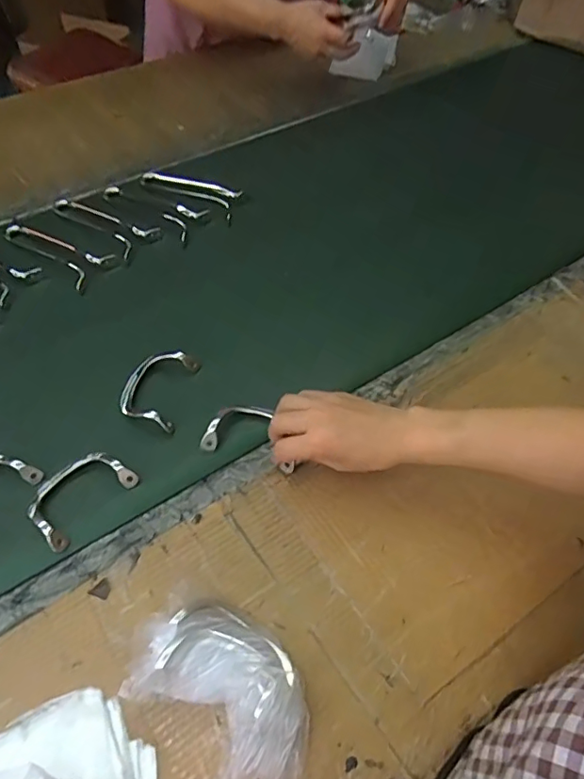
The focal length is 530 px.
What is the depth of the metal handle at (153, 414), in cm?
58.6
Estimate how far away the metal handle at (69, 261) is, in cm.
69.8
